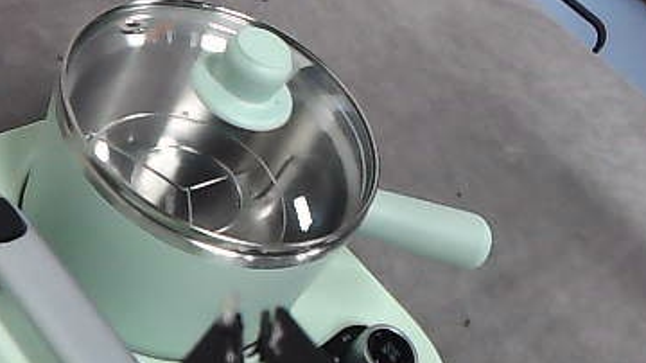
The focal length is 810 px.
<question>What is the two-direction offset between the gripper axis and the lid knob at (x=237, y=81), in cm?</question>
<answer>0.8 centimetres left / 2.8 centimetres down</answer>
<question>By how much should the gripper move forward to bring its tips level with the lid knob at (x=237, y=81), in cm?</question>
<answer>about 23.4 centimetres</answer>
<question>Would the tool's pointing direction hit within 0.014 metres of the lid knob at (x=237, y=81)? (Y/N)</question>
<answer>N</answer>
